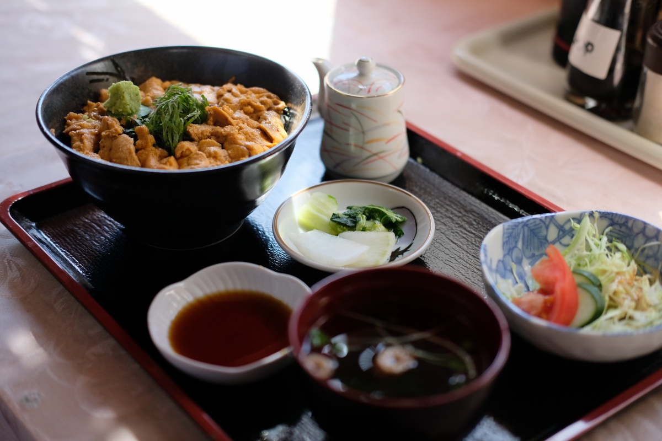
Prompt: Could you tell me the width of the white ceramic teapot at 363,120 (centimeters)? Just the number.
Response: 5

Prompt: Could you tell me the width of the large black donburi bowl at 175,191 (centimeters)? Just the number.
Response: 15

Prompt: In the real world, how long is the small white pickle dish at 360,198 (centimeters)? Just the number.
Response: 10

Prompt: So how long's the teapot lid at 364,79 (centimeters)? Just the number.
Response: 5

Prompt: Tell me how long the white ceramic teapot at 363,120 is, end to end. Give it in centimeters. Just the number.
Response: 8

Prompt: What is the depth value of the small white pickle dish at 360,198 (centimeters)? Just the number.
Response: 62

